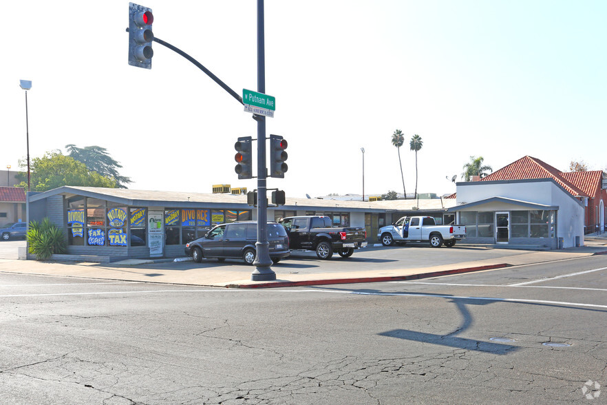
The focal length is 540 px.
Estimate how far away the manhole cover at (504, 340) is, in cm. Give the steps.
Opposite edges: (489, 339), (515, 340)
Physical span ≈ 37.6 cm
Apparent span = √((515 − 489)² + (340 − 339)²) = 26 px
Distance = focal length × physical span / apparent span = 540 × 37.6 / 26 = 780.9 cm
